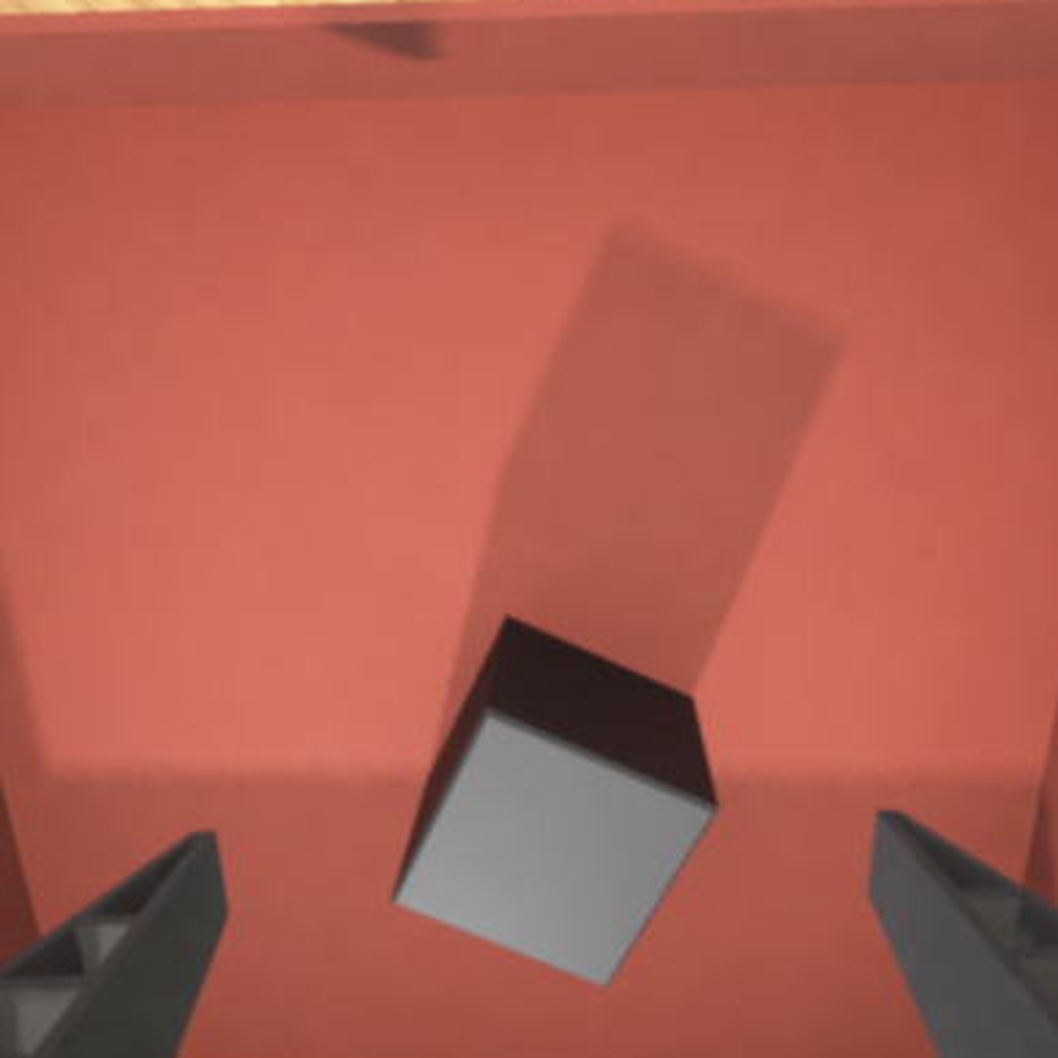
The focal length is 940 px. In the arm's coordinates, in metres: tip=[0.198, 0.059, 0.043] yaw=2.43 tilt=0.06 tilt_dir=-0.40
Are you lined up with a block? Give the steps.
Block: at (560, 805)
Going straight down, the gripper lands at: (564, 610)
Error right in the image: about -0.001 m
Error up in the image: about -0.019 m
Image right, in the arm's axes = (cos(yaw), sin(yaw)) = (cos(2.43), sin(2.43)) = (-0.757, 0.653)
Image up, in the arm's axes = (-sin(yaw), cos(yaw)) = (-0.653, -0.757)
Move = error right * image right + error up * image up = -0.001 * (-0.757, 0.653) + (-0.019) * (-0.653, -0.757) = (0.013, 0.014) m
New position = tip + move = (0.198, 0.059) + (0.013, 0.014) = (0.211, 0.073) m
Distance to move = sqrt(0.013^2 + 0.014^2) = 0.019 m
Lined up (within 0.02 m)? 0.019 < 0.02, so yes
